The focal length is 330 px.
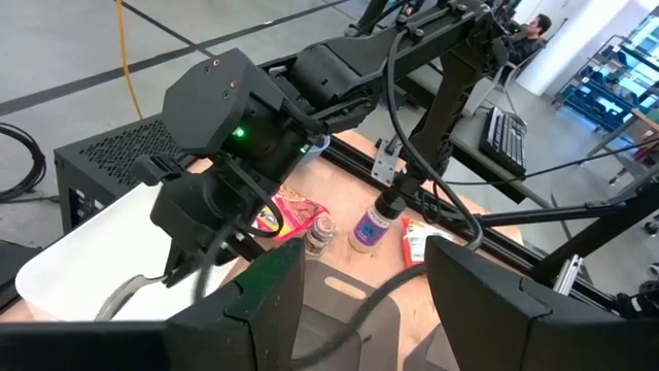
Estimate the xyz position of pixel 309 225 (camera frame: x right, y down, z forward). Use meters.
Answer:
(-0.033, 0.053, 0.488)

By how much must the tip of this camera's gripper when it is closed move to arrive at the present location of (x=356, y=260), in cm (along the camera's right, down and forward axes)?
(3.0, 9.9, 44.3)

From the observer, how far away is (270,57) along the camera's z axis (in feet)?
10.179

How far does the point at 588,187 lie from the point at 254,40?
4.287m

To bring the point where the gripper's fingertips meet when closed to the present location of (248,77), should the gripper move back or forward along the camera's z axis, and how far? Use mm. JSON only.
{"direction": "forward", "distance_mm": 121}

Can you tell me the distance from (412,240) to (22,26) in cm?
259.7

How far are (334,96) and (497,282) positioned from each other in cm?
24.3

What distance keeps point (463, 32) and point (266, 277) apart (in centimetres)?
36.4

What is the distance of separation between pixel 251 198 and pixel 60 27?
8.720ft

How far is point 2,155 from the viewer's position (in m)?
1.320

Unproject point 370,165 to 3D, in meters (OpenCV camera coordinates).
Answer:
(0.085, -0.053, 0.753)

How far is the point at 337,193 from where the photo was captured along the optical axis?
65.6 centimetres

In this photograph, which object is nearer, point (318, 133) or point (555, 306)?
point (555, 306)

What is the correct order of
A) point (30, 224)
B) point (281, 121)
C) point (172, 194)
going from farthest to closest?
point (30, 224), point (281, 121), point (172, 194)

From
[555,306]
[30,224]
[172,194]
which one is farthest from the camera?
[30,224]

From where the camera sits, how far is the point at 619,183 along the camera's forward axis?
451.0 cm

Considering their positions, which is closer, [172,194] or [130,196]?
[172,194]

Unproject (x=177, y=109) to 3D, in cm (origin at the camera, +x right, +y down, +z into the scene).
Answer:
(-10.8, -5.5, 23.1)

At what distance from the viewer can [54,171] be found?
1.380 m

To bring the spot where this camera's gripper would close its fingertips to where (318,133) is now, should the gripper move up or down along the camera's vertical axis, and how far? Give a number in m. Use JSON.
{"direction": "up", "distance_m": 0.067}

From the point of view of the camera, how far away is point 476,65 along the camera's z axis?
41.6 centimetres

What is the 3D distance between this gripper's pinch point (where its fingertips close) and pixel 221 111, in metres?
0.158

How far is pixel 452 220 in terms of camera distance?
725 mm

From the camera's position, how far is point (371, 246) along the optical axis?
1.865 ft

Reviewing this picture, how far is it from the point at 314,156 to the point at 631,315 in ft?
2.611

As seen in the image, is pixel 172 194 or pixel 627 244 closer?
pixel 172 194

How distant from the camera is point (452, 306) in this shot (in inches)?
3.43
